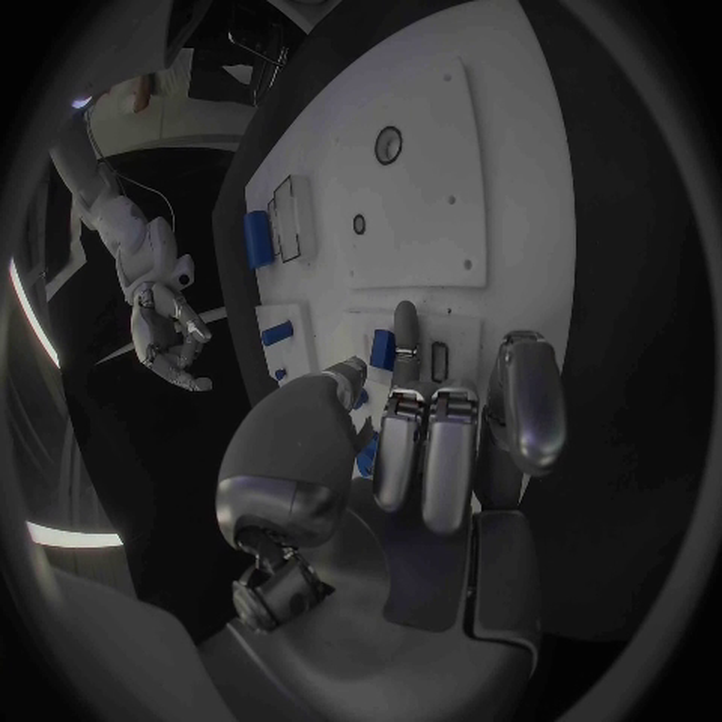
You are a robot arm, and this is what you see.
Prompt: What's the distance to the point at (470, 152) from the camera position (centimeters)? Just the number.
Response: 7.8

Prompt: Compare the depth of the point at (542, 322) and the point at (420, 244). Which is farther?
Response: point at (420, 244)

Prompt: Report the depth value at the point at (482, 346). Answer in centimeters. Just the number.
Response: 11.5

